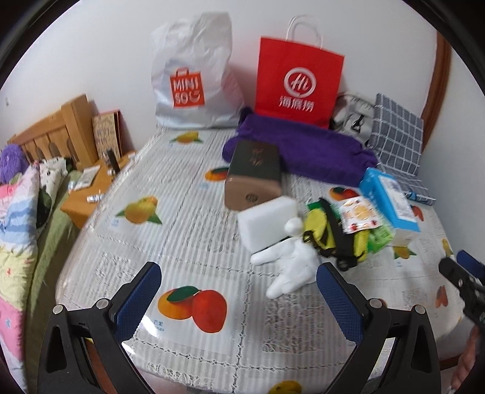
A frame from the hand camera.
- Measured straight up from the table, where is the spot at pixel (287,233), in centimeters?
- ~3.3 cm
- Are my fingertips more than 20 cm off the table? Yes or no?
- No
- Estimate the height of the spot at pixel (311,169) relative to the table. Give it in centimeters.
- ~2.3 cm
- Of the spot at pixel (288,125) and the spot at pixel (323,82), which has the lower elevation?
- The spot at pixel (288,125)
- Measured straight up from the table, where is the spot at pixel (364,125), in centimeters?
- ~8.8 cm
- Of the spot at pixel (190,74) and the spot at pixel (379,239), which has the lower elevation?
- The spot at pixel (379,239)
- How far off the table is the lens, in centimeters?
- ~22.5 cm
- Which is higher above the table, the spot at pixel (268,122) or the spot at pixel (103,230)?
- The spot at pixel (268,122)
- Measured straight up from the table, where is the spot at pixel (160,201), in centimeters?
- ~0.0 cm
